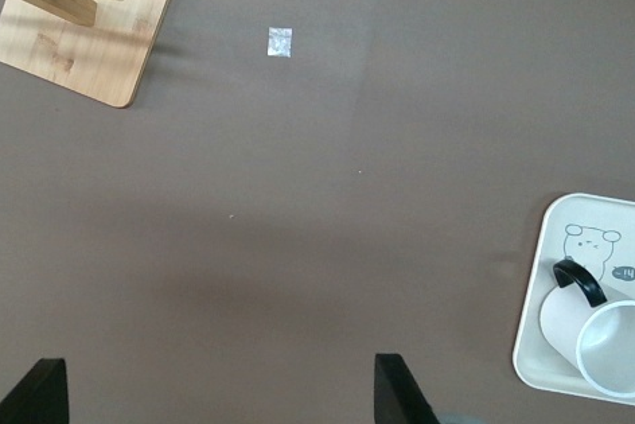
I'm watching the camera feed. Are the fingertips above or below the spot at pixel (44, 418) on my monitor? Above
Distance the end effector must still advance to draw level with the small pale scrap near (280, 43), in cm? 40.0cm
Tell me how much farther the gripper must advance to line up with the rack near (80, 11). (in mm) 364mm
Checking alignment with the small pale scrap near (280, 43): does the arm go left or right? Right
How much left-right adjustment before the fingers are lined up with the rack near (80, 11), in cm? Left 16.4cm
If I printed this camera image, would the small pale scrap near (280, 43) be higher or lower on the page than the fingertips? Higher
